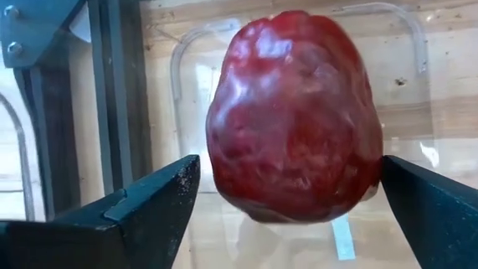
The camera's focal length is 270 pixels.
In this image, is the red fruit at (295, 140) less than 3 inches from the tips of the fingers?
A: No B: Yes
B: Yes
